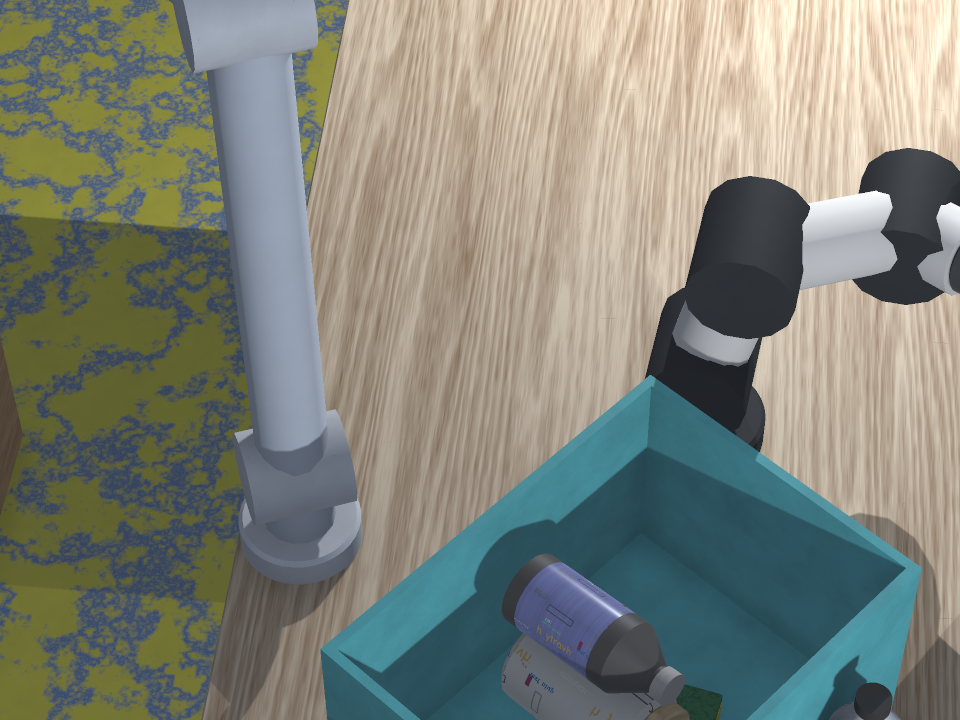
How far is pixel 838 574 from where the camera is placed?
218.2 cm

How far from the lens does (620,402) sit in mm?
2216

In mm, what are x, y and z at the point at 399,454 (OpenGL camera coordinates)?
(-78, -91, -2460)

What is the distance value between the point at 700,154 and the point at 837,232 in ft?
1.534

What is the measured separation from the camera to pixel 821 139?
8.967 feet

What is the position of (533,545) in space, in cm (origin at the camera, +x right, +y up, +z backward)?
(4.7, -16.3, -222.8)

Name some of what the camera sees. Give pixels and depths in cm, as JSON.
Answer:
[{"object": "bottle", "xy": [589, 630], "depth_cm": 208.8}]

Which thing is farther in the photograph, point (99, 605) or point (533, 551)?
point (99, 605)

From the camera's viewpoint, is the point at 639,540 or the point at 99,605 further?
the point at 99,605

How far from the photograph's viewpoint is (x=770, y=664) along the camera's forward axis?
2.298 m

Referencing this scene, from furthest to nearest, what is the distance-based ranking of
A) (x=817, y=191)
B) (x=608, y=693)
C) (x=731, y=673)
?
(x=817, y=191), (x=731, y=673), (x=608, y=693)

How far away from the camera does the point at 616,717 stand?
212.1 cm

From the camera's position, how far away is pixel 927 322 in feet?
8.413

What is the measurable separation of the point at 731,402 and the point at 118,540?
1367mm

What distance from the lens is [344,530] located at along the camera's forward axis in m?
2.359

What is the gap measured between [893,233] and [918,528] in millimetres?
296

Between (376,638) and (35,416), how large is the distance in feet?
5.342

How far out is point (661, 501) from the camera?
7.651 feet
